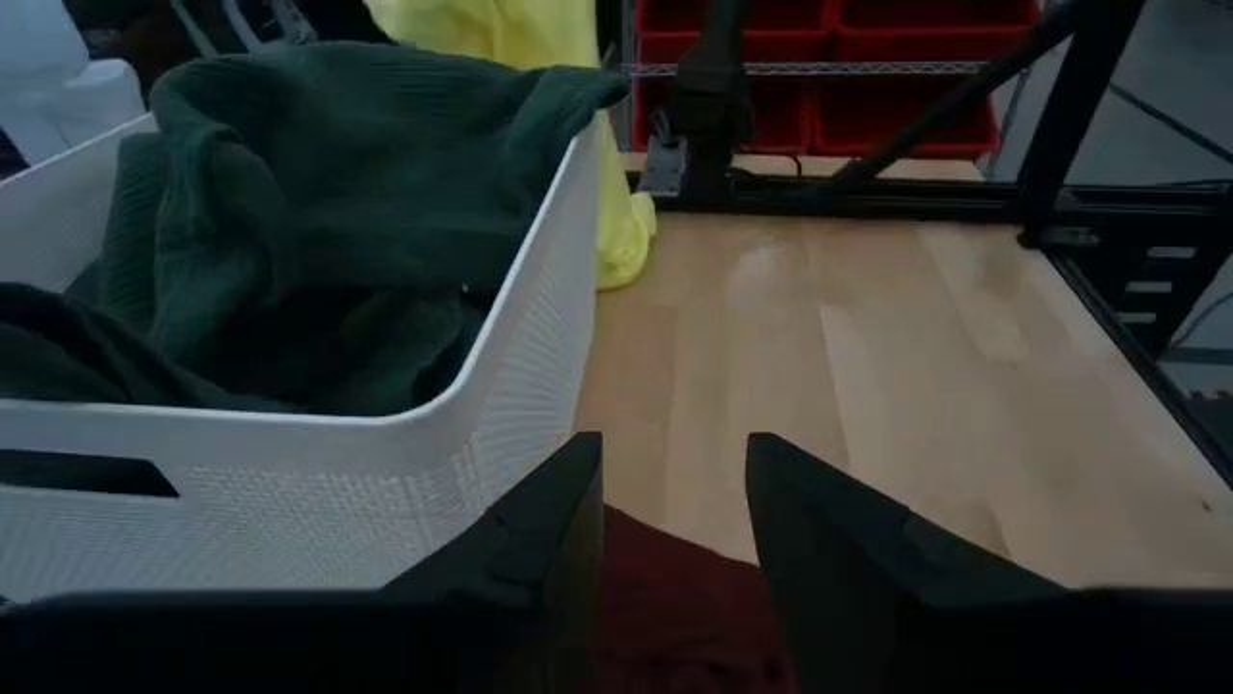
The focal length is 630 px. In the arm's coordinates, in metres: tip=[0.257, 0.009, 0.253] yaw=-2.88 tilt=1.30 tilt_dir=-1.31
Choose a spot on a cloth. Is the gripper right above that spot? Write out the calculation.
Cloth: pixel (332, 186)
Where the gripper would land: below the image
Gap right in the image ≈ -0.165 m
Gap up in the image ≈ 0.246 m
Image right, in the arm's axes = (cos(yaw), sin(yaw)) = (cos(-2.88), sin(-2.88)) = (-0.966, -0.259)
Image up, in the arm's axes = (-sin(yaw), cos(yaw)) = (0.259, -0.966)
Move = gap right × image right + gap up × image up = -0.165 × (-0.966, -0.259) + 0.246 × (0.259, -0.966) = (0.223, -0.195) m
New position = tip + move = (0.257, 0.009) + (0.223, -0.195) = (0.480, -0.186) m
Length of the move = √(0.223² + (-0.195)²) = 0.296 m
Lined up (within 0.02 m)? 0.296 ≥ 0.02, so no
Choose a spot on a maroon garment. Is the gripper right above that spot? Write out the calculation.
Maroon garment: pixel (686, 639)
Where the gripper would land: below the image
Gap right in the image ≈ 0.024 m
Gap up in the image ≈ 0.103 m
Image right, in the arm's axes = (cos(yaw), sin(yaw)) = (cos(-2.88), sin(-2.88)) = (-0.966, -0.259)
Image up, in the arm's axes = (-sin(yaw), cos(yaw)) = (0.259, -0.966)
Move = gap right × image right + gap up × image up = 0.024 × (-0.966, -0.259) + 0.103 × (0.259, -0.966) = (0.003, -0.106) m
New position = tip + move = (0.257, 0.009) + (0.003, -0.106) = (0.260, -0.097) m
Length of the move = √(0.003² + (-0.106)²) = 0.106 m
Lined up (within 0.02 m)? 0.106 ≥ 0.02, so no
